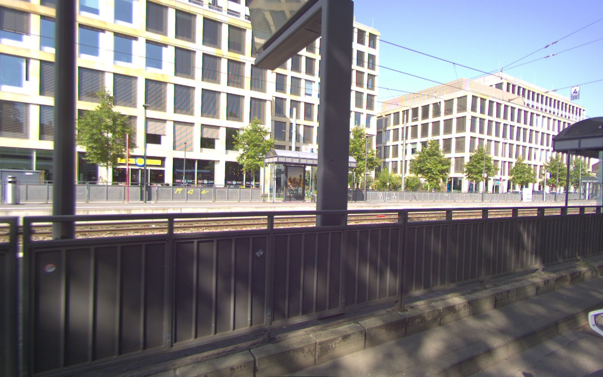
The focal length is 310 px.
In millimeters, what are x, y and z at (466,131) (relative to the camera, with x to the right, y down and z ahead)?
(30662, -10782, 58211)

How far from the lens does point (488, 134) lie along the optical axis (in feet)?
203

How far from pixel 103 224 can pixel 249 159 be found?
1985 cm

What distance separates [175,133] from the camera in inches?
1286

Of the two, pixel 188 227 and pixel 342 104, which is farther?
pixel 188 227

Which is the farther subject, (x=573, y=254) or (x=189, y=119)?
(x=189, y=119)

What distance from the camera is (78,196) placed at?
1397 cm

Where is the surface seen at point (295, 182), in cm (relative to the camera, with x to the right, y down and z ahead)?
(-54, -51, 1947)

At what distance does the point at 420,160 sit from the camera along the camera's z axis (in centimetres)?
4261

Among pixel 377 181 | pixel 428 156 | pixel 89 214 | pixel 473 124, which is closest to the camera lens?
pixel 89 214

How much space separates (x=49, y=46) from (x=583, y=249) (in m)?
7.45

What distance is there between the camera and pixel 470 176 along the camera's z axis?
49.6 metres

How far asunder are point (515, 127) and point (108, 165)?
251 ft

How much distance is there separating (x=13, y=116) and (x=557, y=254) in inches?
1440

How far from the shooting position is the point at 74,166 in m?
28.2

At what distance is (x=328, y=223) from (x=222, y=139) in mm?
34155

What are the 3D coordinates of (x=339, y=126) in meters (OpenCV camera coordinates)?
(0.32, -0.56, 2.78)

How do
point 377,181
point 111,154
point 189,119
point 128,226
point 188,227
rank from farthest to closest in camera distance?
point 377,181 > point 189,119 > point 111,154 > point 188,227 > point 128,226

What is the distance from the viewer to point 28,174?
21.1 meters

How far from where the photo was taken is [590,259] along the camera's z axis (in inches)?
211

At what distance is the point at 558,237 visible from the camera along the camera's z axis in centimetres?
487

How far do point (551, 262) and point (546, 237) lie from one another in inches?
22.9

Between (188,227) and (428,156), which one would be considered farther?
(428,156)
